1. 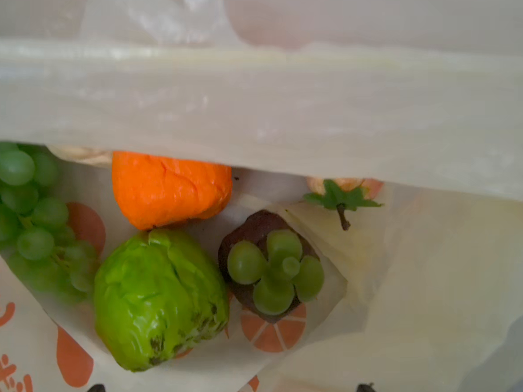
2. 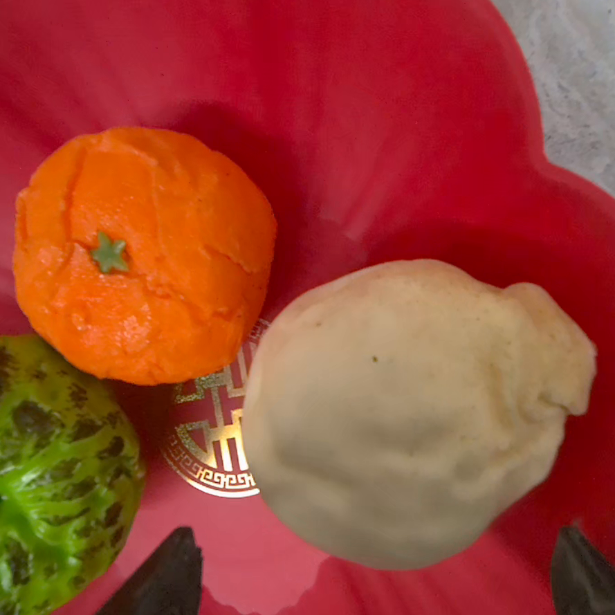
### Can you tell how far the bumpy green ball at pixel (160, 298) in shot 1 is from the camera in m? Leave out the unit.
0.139

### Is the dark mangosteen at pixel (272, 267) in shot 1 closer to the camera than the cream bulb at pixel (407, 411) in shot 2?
no

